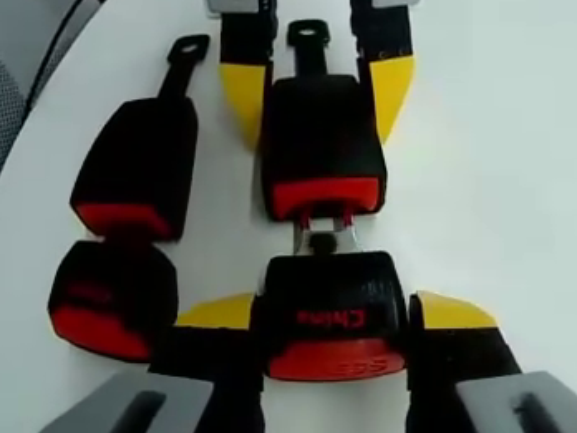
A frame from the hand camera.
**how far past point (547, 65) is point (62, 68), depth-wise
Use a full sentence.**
The difference in camera distance, point (62, 68) minus point (547, 65), is 1.5 in.

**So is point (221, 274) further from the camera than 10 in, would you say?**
Nope

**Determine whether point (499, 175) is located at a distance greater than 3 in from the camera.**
Yep

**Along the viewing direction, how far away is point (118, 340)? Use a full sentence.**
Point (118, 340) is at a depth of 4.4 in.

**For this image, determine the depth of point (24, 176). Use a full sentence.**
From where the picture was taken, point (24, 176) is about 7.2 in away.

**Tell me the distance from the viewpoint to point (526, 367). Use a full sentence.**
Point (526, 367) has a depth from the camera of 4.6 in.

